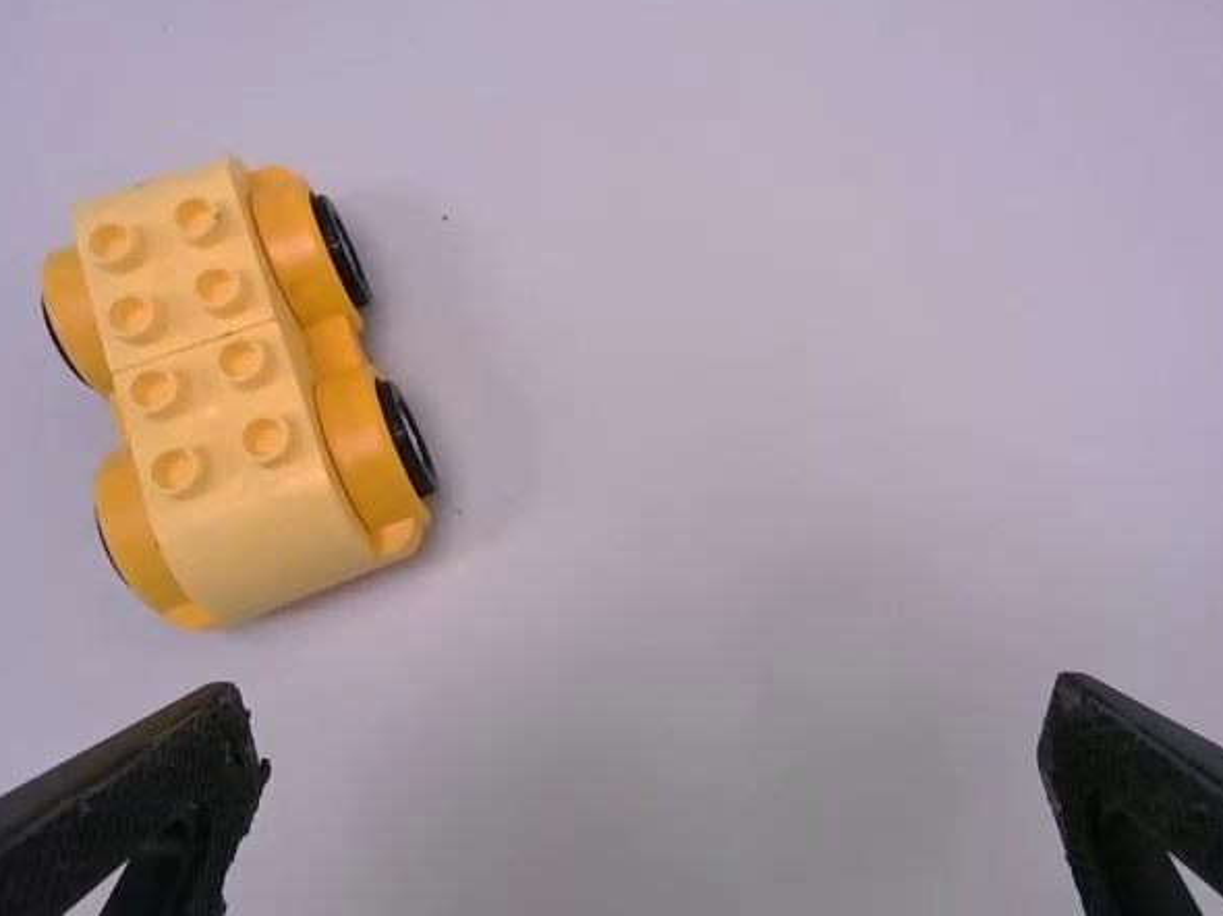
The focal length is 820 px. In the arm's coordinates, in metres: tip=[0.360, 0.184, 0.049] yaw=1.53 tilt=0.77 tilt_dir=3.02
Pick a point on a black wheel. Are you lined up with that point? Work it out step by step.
Black wheel: pixel (407, 440)
Where the gripper would land if lowered vertically: (618, 709)
Offset right in the picture ~ -0.043 m
Offset up in the picture ~ 0.051 m
Picture right, in the arm's axes = (cos(yaw), sin(yaw)) = (cos(1.53), sin(1.53)) = (0.041, 0.999)
Picture up, in the arm's axes = (-sin(yaw), cos(yaw)) = (-0.999, 0.041)
Move = offset right * picture right + offset up * picture up = -0.043 * (0.041, 0.999) + 0.051 * (-0.999, 0.041) = (-0.053, -0.041) m
Target = tip + move = (0.360, 0.184) + (-0.053, -0.041) = (0.307, 0.143) m
Length of the move = sqrt((-0.053)**2 + (-0.041)**2) = 0.067 m
Lined up (within 0.02 m)? 0.067 >= 0.02, so no
